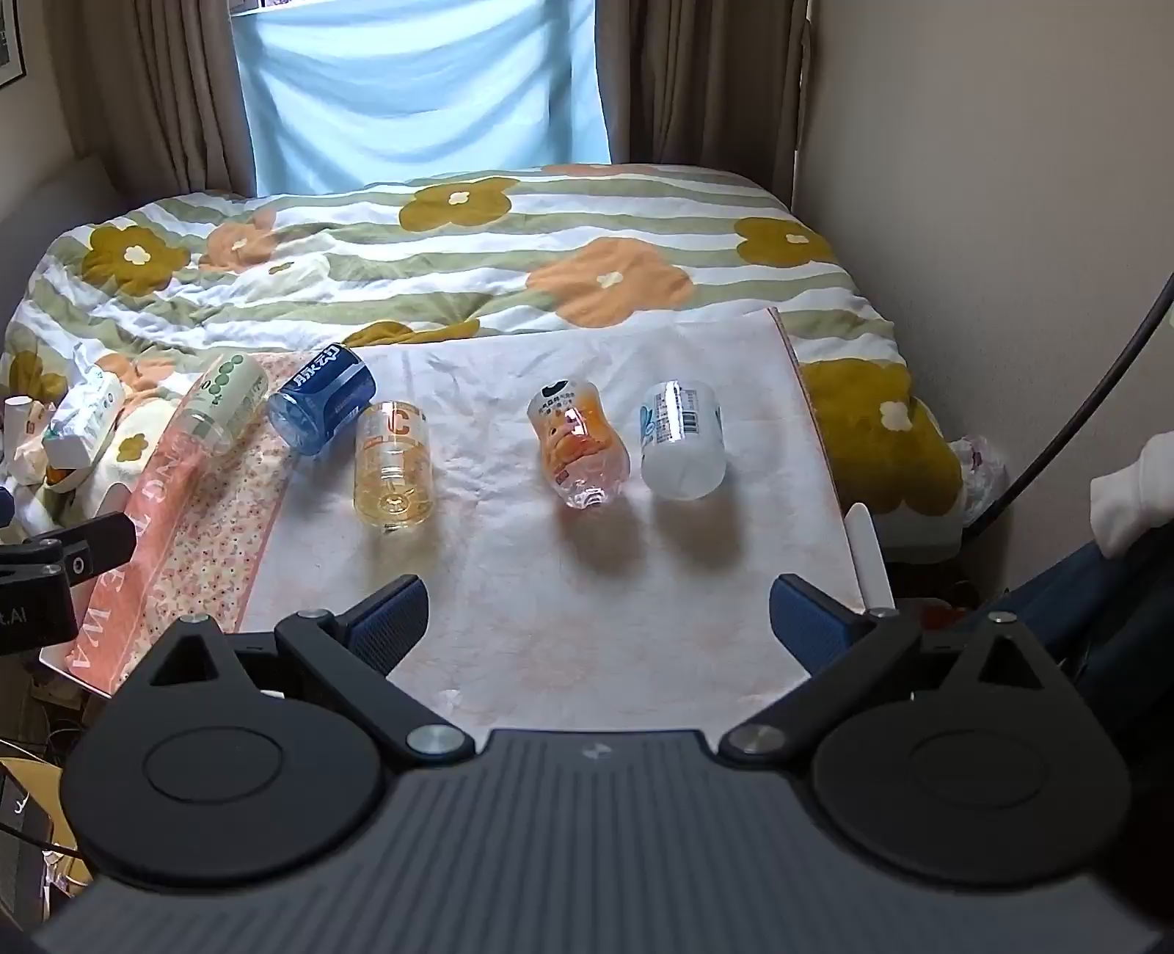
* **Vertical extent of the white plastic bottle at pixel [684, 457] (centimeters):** 5.7
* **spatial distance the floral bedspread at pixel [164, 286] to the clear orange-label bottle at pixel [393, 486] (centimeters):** 114.6
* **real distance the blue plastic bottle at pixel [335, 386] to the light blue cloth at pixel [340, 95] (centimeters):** 141.1
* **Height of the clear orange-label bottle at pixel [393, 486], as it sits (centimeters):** 5.7
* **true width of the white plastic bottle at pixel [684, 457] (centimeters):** 5.7
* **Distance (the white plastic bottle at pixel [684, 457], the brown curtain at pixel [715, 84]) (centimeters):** 132.5
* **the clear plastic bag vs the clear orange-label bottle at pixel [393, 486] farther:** clear plastic bag
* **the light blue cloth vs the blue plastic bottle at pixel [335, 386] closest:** blue plastic bottle
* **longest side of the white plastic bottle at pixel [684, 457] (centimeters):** 8.7
